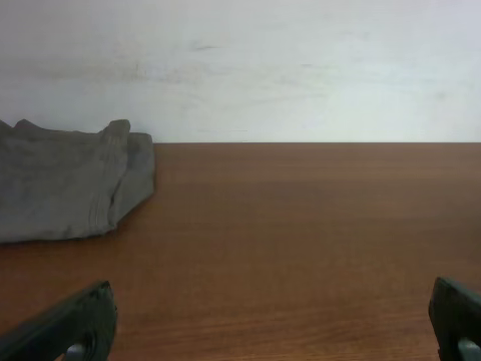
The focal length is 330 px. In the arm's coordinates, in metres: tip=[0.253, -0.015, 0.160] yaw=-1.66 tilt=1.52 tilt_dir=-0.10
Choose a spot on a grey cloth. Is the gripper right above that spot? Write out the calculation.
Grey cloth: at (50, 185)
Spot straight below the gripper: below the image
Offset right in the image ≈ -0.281 m
Offset up in the image ≈ 0.294 m
Image right, in the arm's axes = (cos(yaw), sin(yaw)) = (cos(-1.66), sin(-1.66)) = (-0.089, -0.996)
Image up, in the arm's axes = (-sin(yaw), cos(yaw)) = (0.996, -0.089)
Move = offset right × image right + offset up × image up = -0.281 × (-0.089, -0.996) + 0.294 × (0.996, -0.089) = (0.318, 0.254) m
Goal = tip + move = (0.253, -0.015) + (0.318, 0.254) = (0.571, 0.239) m
Length of the move = √(0.318² + 0.254²) = 0.407 m
Lined up (within 0.02 m)? 0.407 ≥ 0.02, so no
